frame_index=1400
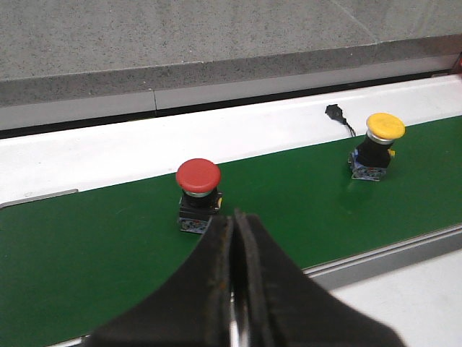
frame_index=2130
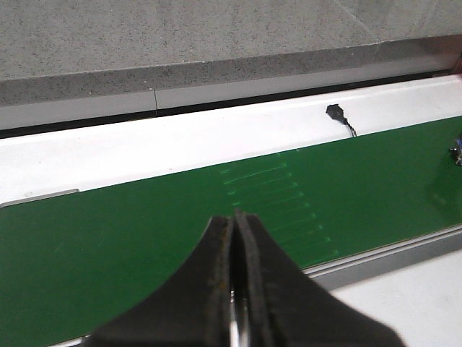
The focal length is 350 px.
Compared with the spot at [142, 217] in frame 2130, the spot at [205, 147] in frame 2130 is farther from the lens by 17.0 cm.
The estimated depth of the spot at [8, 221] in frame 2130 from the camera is 34.8 cm.
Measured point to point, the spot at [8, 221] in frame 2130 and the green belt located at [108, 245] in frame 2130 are 10.4 cm apart.
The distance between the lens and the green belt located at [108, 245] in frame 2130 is 33.6 cm.
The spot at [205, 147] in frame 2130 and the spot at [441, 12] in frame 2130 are 53.3 cm apart.
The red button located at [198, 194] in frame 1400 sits 30.4 cm from the camera.
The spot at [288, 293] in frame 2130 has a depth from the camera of 7.0 cm.
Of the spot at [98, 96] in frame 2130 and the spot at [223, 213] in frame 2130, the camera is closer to the spot at [223, 213] in frame 2130.
